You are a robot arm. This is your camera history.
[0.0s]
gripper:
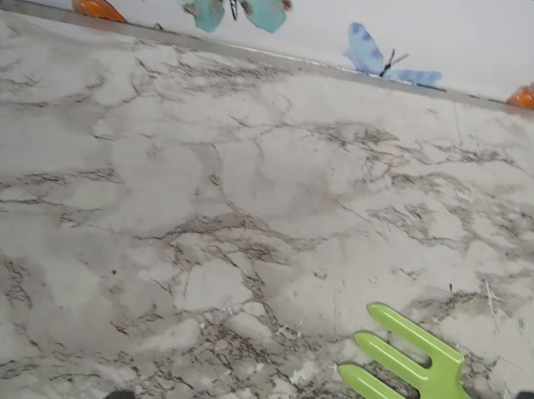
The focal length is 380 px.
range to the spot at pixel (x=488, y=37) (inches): 16
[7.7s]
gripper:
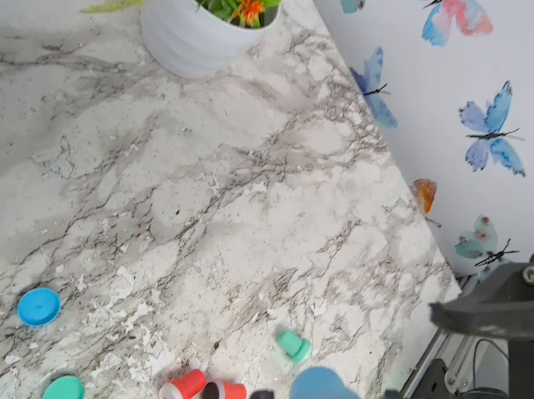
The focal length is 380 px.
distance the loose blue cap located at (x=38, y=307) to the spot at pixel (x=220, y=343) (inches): 6
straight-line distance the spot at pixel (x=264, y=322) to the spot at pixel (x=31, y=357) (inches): 8
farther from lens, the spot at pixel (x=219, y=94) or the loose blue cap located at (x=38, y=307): spot at pixel (x=219, y=94)
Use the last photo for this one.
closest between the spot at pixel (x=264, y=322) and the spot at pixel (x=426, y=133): spot at pixel (x=264, y=322)
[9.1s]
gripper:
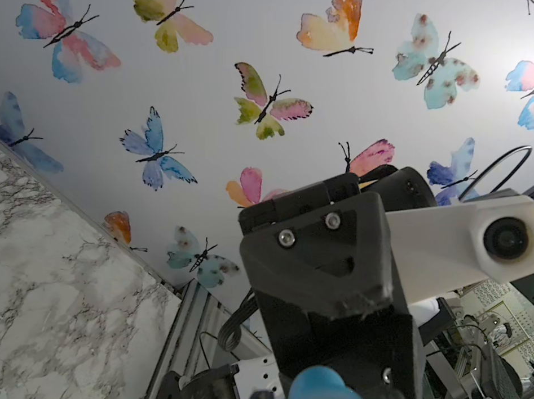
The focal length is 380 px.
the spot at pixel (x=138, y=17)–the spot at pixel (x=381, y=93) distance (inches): 16
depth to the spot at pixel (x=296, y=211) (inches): 7
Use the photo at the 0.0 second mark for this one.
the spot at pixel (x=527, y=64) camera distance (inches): 16
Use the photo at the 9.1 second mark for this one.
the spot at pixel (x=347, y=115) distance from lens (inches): 26
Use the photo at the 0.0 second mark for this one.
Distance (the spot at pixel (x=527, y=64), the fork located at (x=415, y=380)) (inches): 15
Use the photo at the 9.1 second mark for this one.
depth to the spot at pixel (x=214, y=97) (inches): 26
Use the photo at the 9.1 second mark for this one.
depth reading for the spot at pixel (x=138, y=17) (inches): 24
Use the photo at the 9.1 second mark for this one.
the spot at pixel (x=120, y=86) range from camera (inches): 26
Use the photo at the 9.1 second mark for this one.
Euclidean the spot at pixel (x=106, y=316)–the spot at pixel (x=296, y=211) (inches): 21
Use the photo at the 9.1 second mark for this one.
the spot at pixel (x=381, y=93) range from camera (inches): 25
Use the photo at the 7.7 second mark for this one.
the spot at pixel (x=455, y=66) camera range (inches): 23
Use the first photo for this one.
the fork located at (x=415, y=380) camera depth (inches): 11
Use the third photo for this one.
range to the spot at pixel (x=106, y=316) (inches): 24
